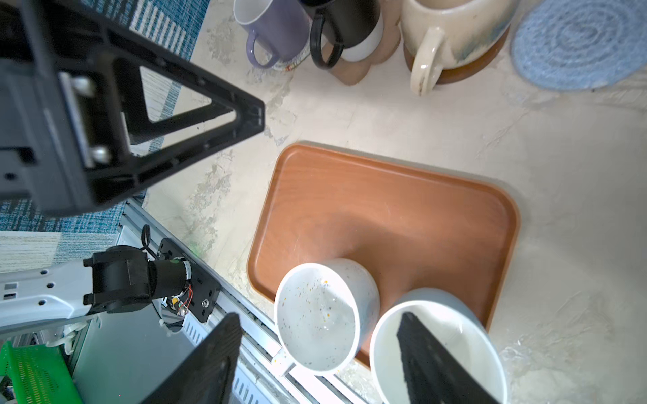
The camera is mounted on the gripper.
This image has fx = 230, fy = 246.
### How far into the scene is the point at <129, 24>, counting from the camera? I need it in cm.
around 50.2 cm

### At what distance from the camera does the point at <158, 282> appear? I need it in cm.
around 38.4 cm

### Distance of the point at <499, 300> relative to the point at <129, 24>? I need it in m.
around 0.799 m

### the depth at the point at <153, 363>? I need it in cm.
around 45.6 cm

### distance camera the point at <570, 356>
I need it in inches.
around 7.7 in

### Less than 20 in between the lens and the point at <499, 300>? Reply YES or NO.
YES

